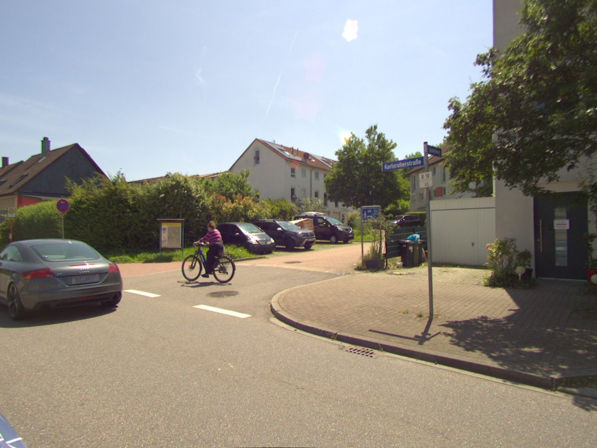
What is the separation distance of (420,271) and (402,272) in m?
1.43

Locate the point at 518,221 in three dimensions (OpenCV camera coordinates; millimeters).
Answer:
(5610, -71, 9845)

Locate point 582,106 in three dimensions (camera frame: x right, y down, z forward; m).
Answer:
(3.84, -1.55, 5.26)

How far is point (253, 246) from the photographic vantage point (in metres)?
18.1

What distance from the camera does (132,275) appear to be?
6.18m

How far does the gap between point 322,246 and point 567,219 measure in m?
14.8

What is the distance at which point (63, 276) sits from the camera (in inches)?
219

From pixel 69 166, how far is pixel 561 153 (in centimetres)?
3691

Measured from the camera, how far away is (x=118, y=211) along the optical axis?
17.3m

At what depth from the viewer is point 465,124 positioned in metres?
6.38

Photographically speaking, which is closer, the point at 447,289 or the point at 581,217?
the point at 447,289

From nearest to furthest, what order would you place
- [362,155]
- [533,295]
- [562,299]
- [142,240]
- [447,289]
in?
[562,299]
[533,295]
[447,289]
[142,240]
[362,155]

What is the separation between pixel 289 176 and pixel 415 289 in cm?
4142

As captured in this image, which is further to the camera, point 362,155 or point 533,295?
point 362,155

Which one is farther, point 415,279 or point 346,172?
point 346,172

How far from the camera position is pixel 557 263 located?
31.2ft

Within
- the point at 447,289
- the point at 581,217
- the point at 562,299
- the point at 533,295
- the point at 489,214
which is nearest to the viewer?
the point at 562,299

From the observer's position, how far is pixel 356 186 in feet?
143

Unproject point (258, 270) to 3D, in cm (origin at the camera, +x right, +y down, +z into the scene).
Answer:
(-136, 154, 1263)

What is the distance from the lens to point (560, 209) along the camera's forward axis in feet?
31.1

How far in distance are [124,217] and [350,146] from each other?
3122 cm

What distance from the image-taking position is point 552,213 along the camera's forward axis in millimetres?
9531

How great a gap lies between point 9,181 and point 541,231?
138 ft
